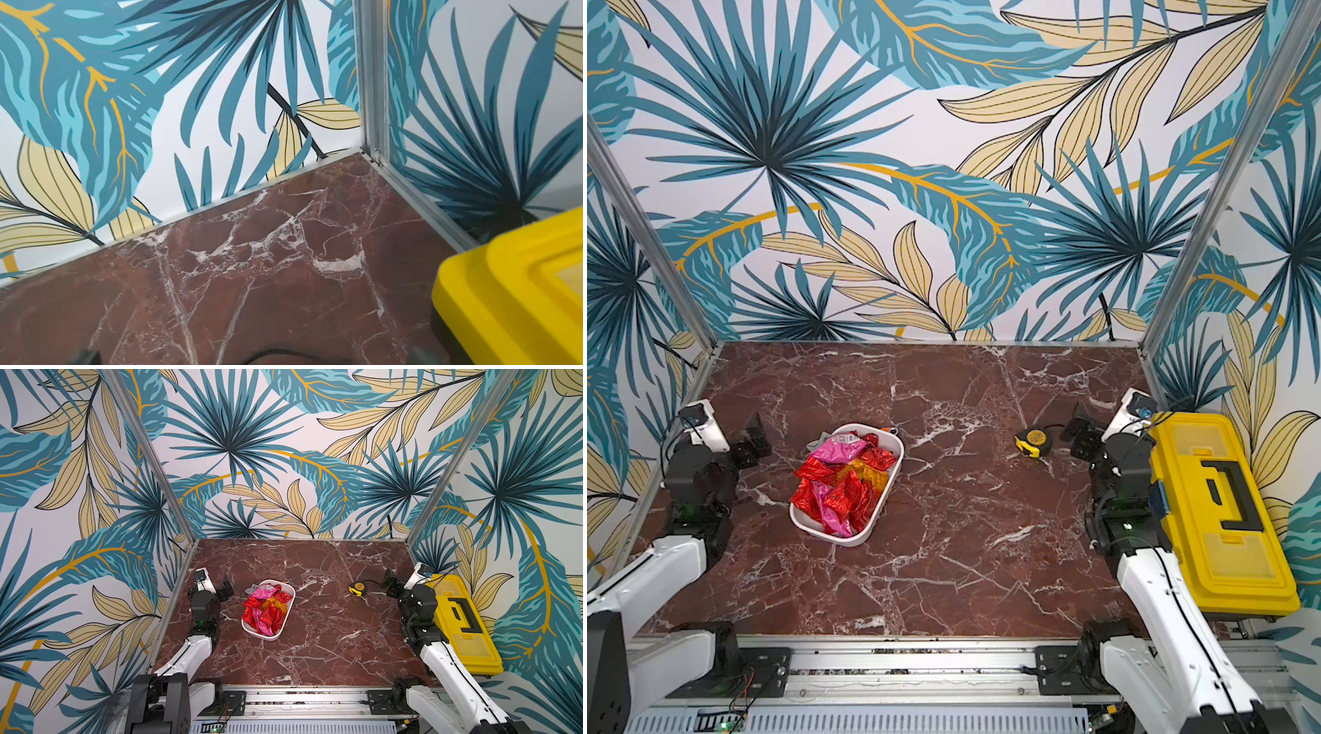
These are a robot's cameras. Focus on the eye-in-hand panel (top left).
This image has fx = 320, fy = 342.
lens-to-surface at x=375, y=246 distance: 0.430m
the surface at x=76, y=345 depth (from camera): 0.383m
closest between the surface at x=338, y=178 and the surface at x=499, y=15: The surface at x=499, y=15
the surface at x=32, y=247 camera range: 0.501m
distance from camera to the surface at x=537, y=275: 0.176m
straight-line distance the surface at x=76, y=345 to the surface at x=32, y=247: 0.227m
